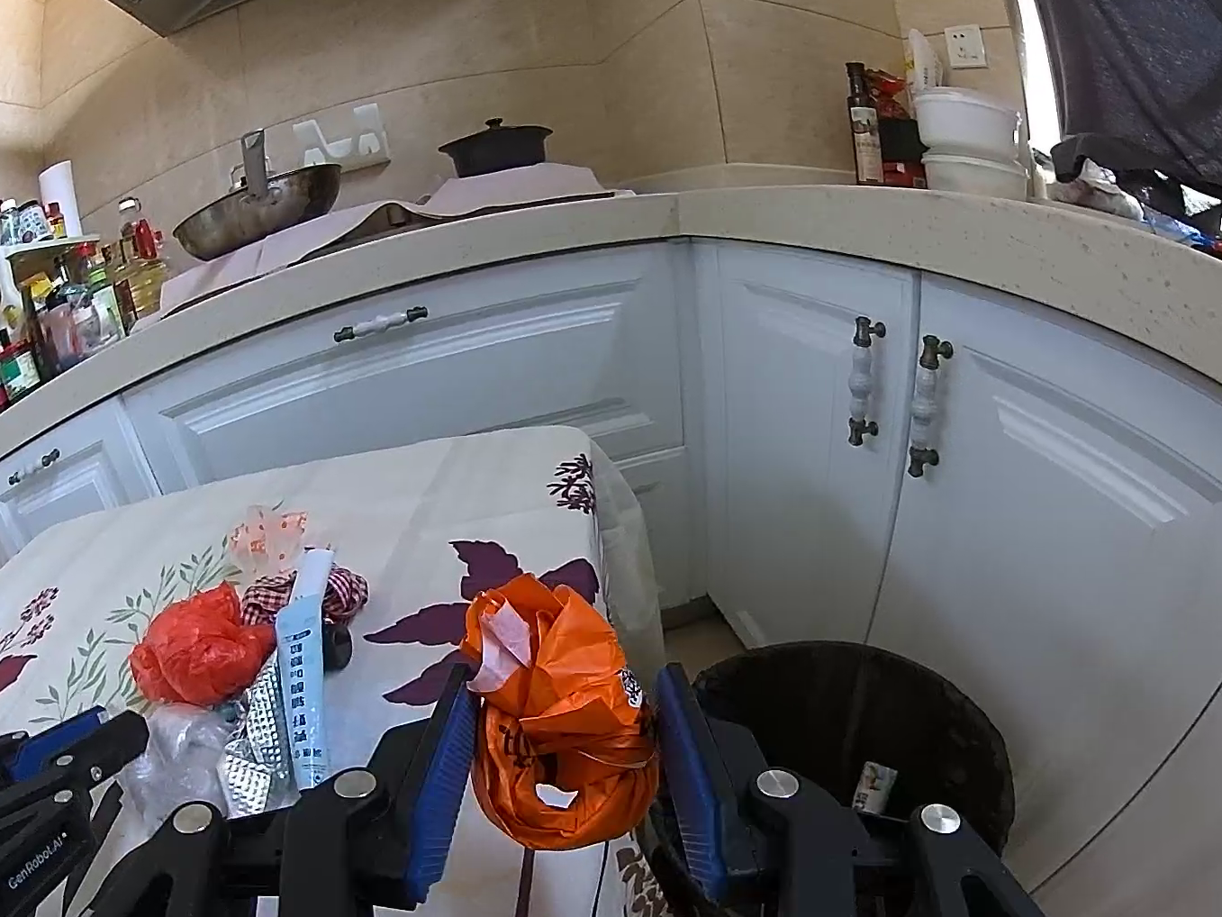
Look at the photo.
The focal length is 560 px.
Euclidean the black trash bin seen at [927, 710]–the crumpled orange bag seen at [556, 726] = 42.0 cm
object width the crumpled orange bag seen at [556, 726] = 3.5 cm
